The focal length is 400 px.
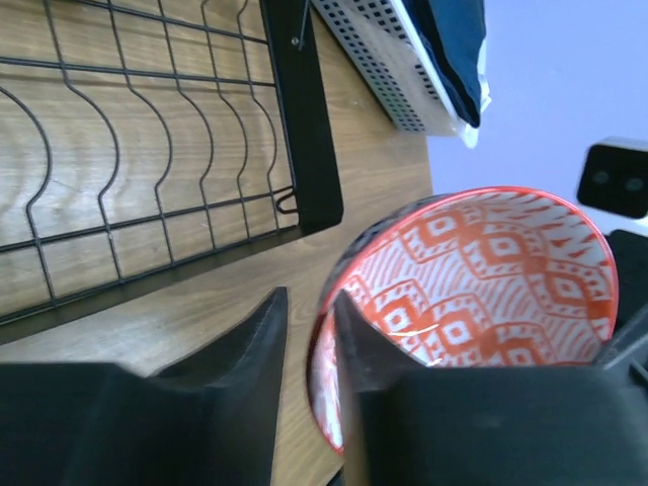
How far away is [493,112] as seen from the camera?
2.145ft

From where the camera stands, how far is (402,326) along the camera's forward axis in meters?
0.18

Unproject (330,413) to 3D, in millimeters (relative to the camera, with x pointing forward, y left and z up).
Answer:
(148, -1, -62)

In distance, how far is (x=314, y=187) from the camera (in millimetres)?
352

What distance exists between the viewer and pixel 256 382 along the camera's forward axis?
0.244ft

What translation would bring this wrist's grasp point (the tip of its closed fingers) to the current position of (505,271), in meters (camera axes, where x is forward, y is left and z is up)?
(0.034, -0.089, 0.008)

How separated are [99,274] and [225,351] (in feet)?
0.64

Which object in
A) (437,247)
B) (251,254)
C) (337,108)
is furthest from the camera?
(337,108)

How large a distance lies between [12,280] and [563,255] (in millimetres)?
272

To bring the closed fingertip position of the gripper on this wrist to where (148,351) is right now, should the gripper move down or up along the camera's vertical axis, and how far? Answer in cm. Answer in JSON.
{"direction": "down", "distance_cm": 5.2}

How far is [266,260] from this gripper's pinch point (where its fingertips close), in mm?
218

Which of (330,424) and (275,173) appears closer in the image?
(330,424)

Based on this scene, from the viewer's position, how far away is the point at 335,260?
0.45 meters

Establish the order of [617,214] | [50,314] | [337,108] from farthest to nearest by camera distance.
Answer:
[337,108] → [617,214] → [50,314]

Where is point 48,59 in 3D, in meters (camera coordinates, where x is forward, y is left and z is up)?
(0.226, 0.160, 0.108)

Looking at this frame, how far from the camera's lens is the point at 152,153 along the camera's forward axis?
0.28 meters

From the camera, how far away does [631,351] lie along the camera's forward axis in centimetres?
15.1

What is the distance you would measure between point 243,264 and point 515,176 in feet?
1.70

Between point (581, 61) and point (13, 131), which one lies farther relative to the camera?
point (581, 61)

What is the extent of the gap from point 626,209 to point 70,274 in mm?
334

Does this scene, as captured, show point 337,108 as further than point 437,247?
Yes

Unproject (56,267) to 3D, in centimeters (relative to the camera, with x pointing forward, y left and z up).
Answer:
(22.5, 15.5, -1.1)

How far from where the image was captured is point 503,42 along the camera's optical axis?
0.62 m

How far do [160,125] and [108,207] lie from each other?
0.236ft

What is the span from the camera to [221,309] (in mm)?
318

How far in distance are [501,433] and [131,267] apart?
0.888 feet

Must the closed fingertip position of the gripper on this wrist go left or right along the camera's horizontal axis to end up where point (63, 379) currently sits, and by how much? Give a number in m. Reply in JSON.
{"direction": "left", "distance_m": 0.016}
